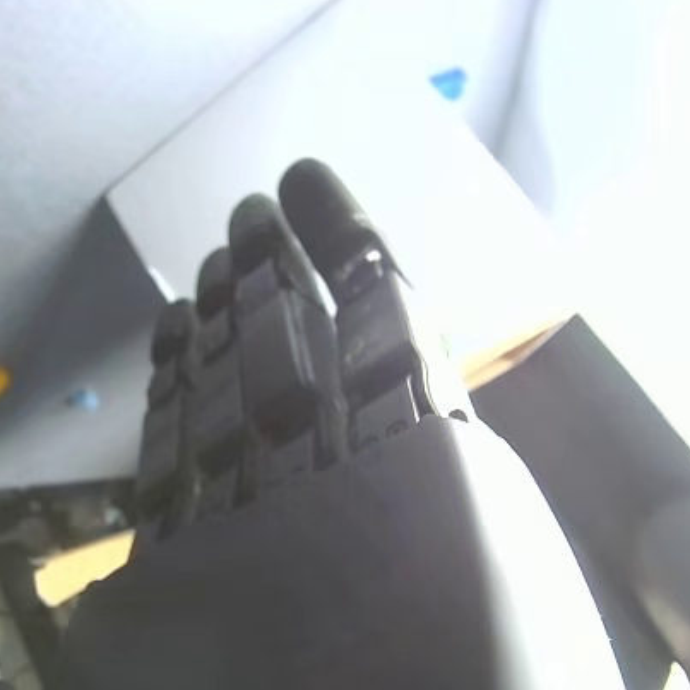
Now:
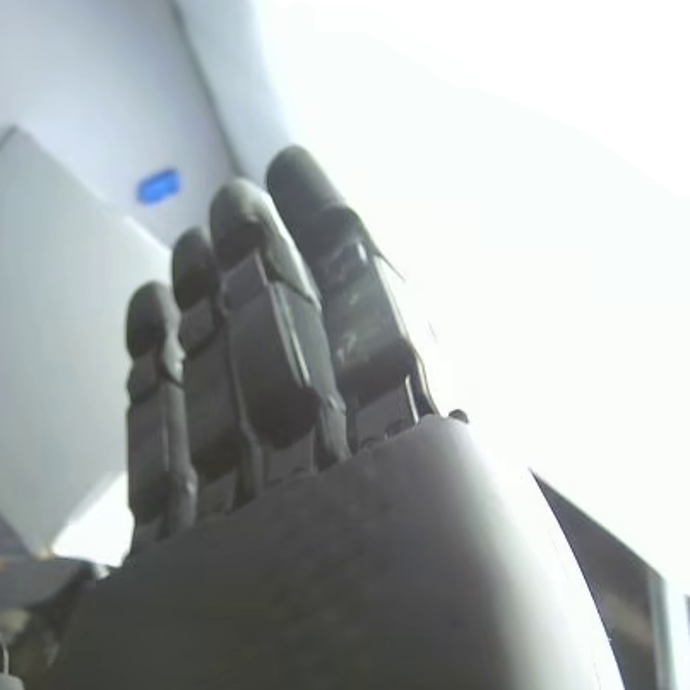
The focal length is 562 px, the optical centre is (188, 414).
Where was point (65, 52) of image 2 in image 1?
out of view
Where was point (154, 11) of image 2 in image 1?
out of view
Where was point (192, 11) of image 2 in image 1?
out of view
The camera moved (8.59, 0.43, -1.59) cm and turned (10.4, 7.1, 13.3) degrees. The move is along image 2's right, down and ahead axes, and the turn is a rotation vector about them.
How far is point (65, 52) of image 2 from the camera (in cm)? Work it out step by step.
In image 1: out of view, so can't triangulate
Depth ~ 28.7 cm
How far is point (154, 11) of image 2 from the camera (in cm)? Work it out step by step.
In image 1: out of view, so can't triangulate
Depth ~ 30.9 cm
